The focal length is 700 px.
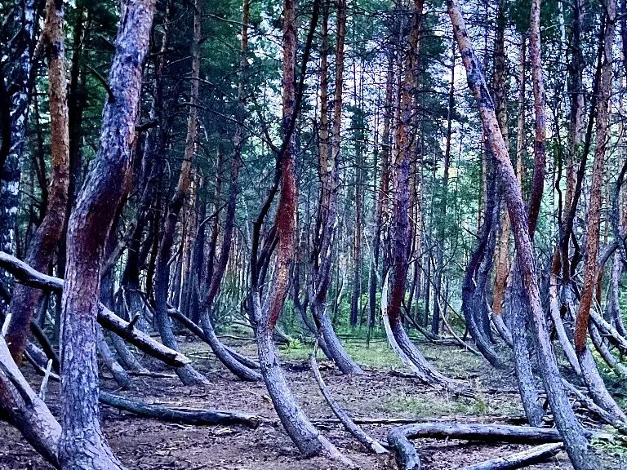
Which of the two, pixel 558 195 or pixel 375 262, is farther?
pixel 375 262

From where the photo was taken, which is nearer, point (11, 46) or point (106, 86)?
point (106, 86)

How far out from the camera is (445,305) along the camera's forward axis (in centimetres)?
2499

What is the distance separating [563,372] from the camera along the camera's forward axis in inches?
541

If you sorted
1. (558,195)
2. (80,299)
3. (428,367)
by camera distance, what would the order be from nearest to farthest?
(80,299) < (558,195) < (428,367)

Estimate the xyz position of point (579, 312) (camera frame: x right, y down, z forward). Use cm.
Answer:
(413, 121, 1057)

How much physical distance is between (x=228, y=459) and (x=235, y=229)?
1237 inches

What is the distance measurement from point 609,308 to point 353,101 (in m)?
13.7

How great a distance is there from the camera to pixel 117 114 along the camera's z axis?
187 inches

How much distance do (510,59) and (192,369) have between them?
13.1m

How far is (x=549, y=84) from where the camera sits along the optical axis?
18.5 meters

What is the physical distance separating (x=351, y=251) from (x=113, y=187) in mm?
38111

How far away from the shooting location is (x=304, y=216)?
41.1m

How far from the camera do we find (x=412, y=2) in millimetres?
21164

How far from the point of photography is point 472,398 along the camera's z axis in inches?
489

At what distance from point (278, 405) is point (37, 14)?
5.97 meters

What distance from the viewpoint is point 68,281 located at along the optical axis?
472 cm

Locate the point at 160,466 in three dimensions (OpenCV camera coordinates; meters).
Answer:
(-1.63, 2.49, 7.72)

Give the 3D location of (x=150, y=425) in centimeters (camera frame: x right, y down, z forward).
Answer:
(-224, 265, 1000)

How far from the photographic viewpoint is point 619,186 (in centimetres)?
1069

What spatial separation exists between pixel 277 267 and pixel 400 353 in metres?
6.82

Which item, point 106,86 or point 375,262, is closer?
point 106,86

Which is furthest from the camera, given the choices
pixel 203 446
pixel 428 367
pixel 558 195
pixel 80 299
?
pixel 428 367
